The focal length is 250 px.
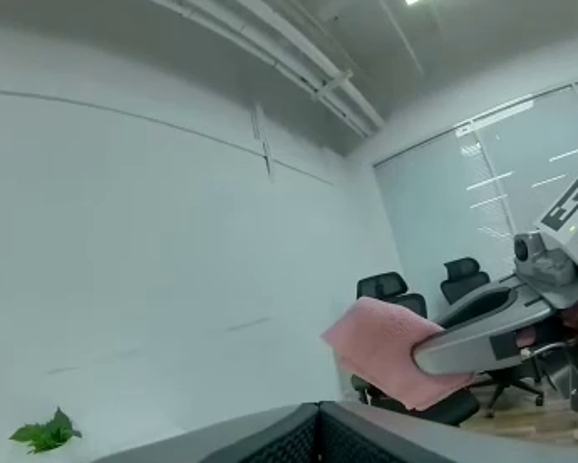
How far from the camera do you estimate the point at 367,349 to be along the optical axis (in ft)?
0.598

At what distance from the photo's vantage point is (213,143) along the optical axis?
151.3 cm

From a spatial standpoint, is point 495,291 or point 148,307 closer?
point 495,291

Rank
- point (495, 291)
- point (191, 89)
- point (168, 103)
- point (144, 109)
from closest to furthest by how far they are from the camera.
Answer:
point (495, 291) → point (144, 109) → point (168, 103) → point (191, 89)

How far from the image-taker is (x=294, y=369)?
4.217 ft

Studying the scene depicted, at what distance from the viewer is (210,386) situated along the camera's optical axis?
93.0cm

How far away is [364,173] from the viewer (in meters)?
2.789

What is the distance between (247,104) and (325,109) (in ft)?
4.804

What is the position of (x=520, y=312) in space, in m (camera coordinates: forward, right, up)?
(0.118, 0.147, -0.045)

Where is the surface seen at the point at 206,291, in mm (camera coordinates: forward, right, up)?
(1120, -380, -263)

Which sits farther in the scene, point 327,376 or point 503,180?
point 503,180

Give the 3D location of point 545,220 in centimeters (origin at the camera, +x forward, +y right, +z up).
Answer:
(14.2, 19.3, 1.9)

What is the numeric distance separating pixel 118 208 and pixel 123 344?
0.540 meters

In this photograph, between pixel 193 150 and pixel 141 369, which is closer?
pixel 141 369

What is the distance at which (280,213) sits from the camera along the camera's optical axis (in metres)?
1.721

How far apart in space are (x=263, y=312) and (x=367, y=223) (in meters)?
1.787

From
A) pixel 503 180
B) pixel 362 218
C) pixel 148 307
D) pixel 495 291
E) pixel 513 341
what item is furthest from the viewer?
pixel 362 218

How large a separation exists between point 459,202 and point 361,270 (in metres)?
1.168

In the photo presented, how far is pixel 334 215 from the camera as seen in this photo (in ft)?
7.448

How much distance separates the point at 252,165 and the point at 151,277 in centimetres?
100.3

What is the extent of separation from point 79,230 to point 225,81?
1.535 meters

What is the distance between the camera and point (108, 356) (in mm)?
724

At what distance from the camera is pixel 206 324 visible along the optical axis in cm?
104.8
